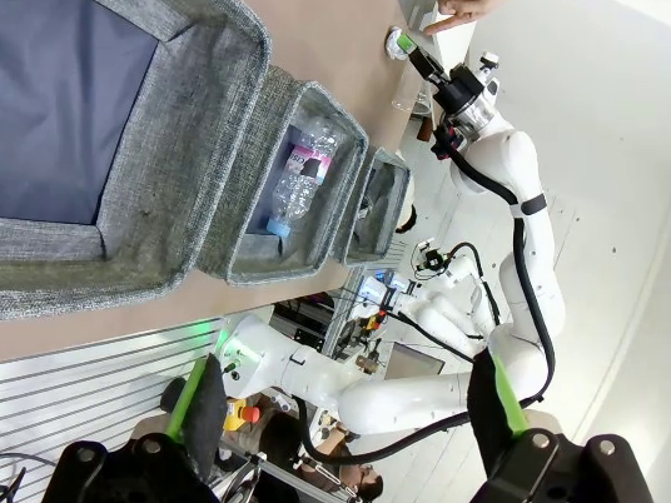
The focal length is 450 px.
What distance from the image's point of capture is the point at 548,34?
2.22 meters

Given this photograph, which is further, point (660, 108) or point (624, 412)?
point (624, 412)

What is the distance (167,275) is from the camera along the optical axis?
1.127 ft

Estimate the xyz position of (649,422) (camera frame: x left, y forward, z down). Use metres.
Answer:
(-1.999, 2.250, 1.082)

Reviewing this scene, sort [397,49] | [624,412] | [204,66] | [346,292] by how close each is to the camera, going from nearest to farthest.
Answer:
[204,66], [397,49], [346,292], [624,412]

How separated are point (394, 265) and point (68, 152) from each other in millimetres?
2369

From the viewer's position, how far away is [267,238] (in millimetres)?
633

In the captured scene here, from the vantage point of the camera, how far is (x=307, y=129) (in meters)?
0.59

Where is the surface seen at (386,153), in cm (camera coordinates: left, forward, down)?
(-9.3, 81.0, -17.8)

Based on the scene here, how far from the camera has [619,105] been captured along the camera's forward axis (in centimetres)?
260.4

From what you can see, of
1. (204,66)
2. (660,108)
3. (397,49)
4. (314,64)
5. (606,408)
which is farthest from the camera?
(606,408)

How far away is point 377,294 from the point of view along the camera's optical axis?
2071 millimetres

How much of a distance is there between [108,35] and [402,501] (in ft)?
13.92

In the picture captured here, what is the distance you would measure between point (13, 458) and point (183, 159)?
50.1 cm

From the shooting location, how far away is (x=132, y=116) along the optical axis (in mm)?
327

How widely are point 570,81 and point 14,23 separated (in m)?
3.23

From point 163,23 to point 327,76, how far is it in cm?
35.1

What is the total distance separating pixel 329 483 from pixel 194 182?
7.344 feet

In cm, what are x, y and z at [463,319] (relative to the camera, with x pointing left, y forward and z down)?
(-62.4, 213.0, 33.1)

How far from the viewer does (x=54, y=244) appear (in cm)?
29.9

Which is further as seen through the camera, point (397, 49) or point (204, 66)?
point (397, 49)

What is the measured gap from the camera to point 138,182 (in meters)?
0.35

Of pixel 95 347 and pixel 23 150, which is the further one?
pixel 95 347
